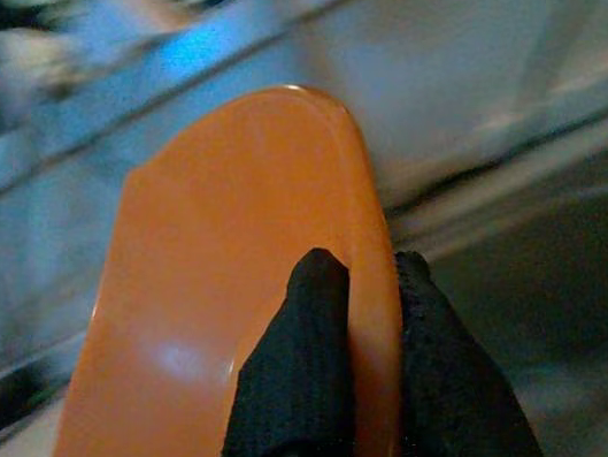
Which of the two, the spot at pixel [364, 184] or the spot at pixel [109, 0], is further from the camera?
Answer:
the spot at pixel [109, 0]
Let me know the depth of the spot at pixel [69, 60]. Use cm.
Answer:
approx. 38.2 cm
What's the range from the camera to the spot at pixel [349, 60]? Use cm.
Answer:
approx. 39.6 cm
